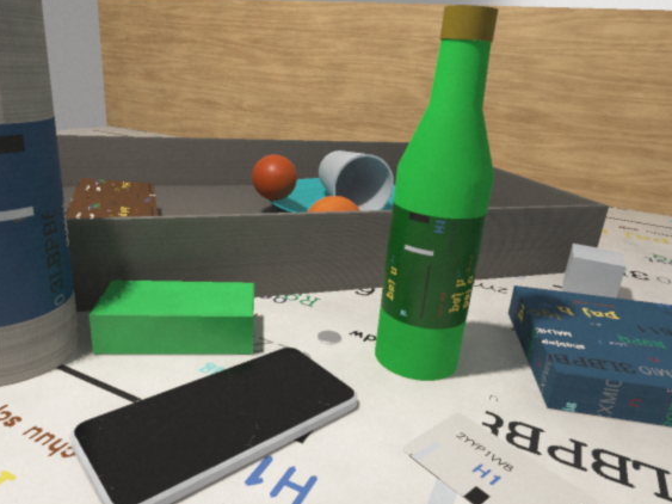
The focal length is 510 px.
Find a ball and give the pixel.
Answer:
(275,177)

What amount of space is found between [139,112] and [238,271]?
98.6 cm

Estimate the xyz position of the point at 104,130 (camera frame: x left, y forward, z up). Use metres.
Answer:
(0.562, 1.220, 0.294)

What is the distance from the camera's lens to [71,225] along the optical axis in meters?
0.369

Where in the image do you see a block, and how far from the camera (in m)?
(593,271), 0.480 m

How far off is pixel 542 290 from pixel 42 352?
0.381 meters

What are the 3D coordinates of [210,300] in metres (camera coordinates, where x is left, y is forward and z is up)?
(0.090, 0.362, -0.035)

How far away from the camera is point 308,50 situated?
1.024 meters

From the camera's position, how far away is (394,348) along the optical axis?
347 mm

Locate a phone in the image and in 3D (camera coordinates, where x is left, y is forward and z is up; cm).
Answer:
(204,430), at (7.1, 27.1, -9.6)

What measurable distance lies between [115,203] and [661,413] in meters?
0.497

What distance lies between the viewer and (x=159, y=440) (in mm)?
261

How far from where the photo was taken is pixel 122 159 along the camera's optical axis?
2.398 ft

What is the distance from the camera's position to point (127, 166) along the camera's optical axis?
2.417 ft

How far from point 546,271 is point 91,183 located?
517mm

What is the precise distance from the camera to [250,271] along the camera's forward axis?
433mm

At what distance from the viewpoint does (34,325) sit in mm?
303

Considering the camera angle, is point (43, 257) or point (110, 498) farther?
point (43, 257)
